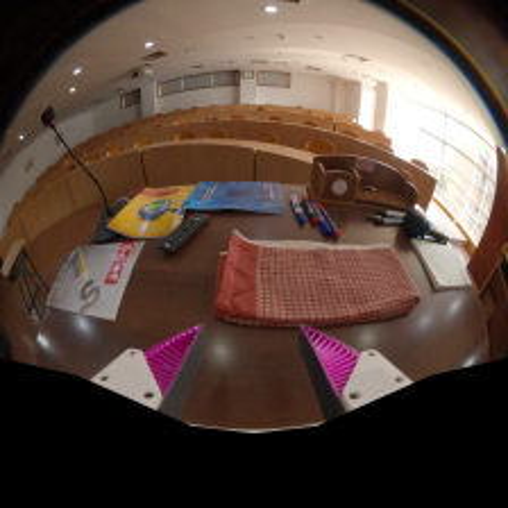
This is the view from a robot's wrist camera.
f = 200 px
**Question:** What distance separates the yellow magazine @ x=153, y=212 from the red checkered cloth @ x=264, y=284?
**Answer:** about 15.4 inches

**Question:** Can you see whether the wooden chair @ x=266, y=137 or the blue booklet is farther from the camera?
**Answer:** the wooden chair

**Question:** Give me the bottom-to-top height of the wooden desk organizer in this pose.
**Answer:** about 5.1 inches

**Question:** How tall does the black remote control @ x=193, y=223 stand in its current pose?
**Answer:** about 0.8 inches

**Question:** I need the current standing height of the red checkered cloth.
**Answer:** about 1.5 inches

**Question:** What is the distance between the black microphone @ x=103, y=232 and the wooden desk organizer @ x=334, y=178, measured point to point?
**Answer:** about 26.1 inches

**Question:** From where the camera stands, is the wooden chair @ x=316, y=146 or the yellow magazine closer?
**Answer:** the yellow magazine

